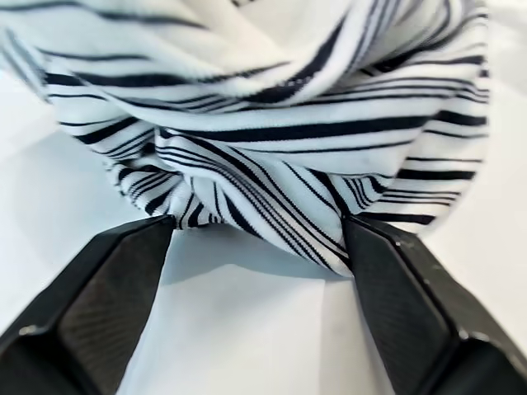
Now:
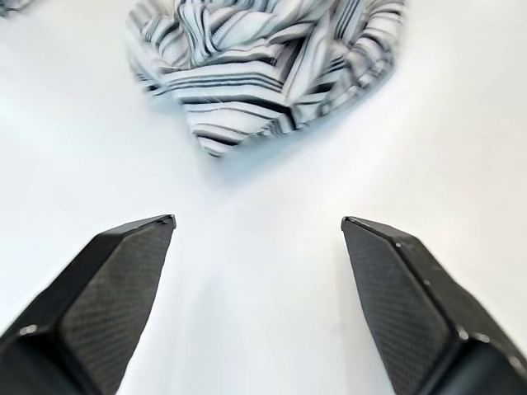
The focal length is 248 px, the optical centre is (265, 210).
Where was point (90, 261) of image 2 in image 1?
on the gripper
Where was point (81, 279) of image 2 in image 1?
on the gripper
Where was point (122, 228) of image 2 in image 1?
on the gripper
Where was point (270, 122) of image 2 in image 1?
moved
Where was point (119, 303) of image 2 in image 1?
on the gripper
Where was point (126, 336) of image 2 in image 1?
on the gripper
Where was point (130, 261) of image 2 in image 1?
on the gripper
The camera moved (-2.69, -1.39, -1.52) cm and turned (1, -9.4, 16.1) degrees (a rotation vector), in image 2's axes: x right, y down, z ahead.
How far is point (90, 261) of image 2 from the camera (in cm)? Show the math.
Match in image 1: it moves with the camera, so can't triangulate
Depth ≈ 5.9 cm
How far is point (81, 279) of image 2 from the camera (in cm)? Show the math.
Match in image 1: it moves with the camera, so can't triangulate
Depth ≈ 5.5 cm
